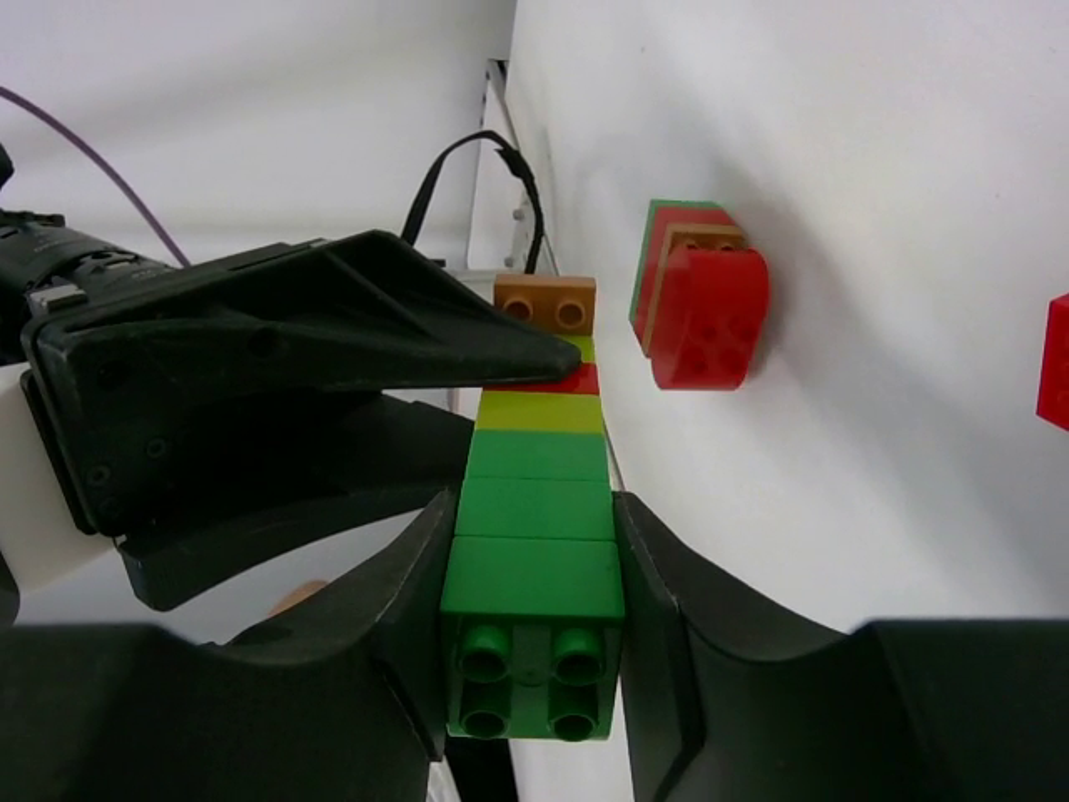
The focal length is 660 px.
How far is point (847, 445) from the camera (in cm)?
23.3
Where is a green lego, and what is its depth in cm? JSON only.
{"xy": [531, 609], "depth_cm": 10.9}
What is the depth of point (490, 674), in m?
0.110
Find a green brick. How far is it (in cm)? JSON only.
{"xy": [503, 410], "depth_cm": 16.5}
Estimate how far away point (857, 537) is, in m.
0.231
